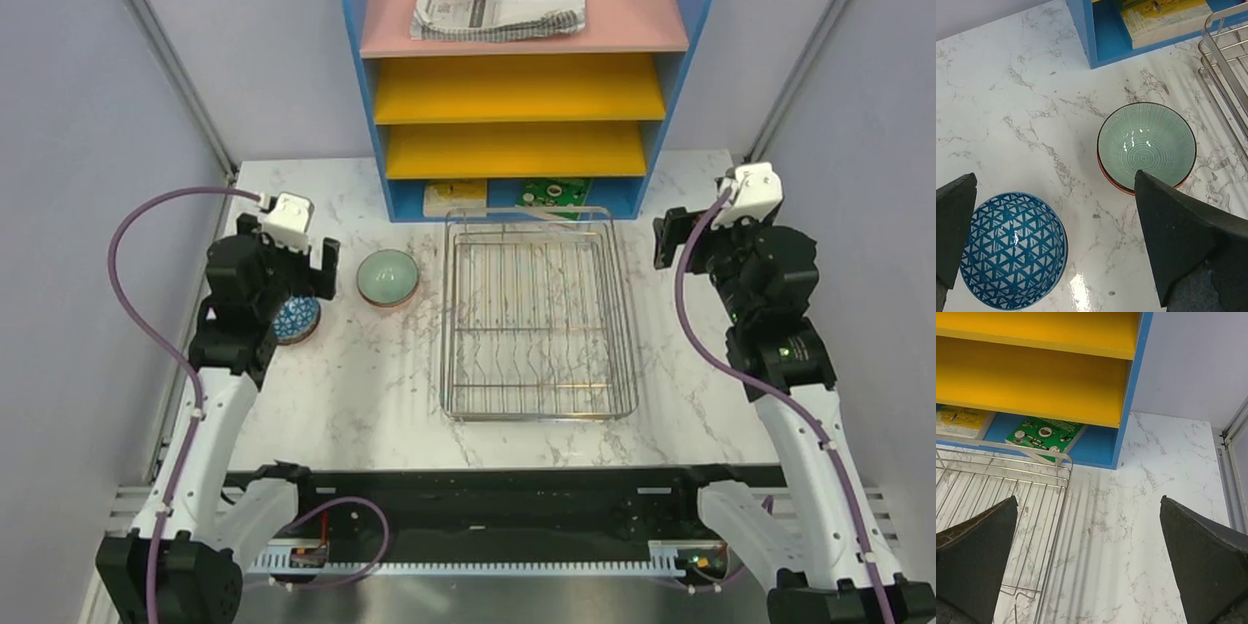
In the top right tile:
Estimate how much forward motion is left before the fingertips draw level with the red-orange bowl at x=1108, y=177. Measure in mm. A rough figure will do. Reply in plain English.
The red-orange bowl at x=1108, y=177 is 98 mm ahead.

